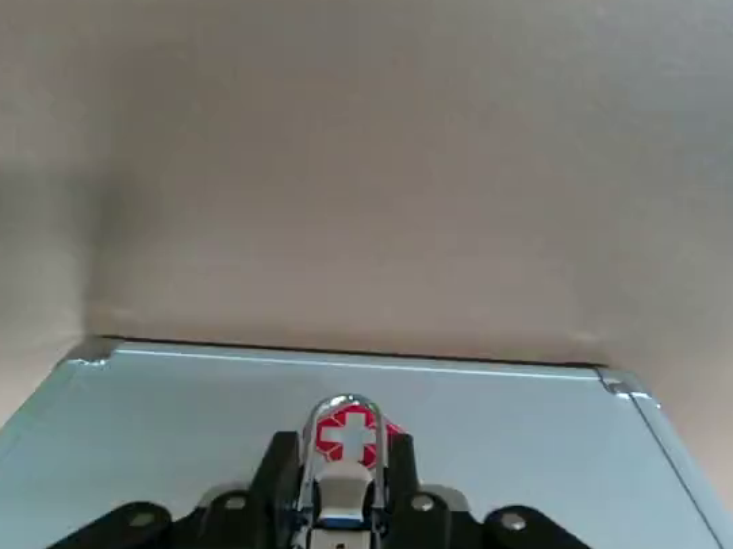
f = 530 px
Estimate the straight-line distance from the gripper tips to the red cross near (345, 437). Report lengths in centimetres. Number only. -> 2.2
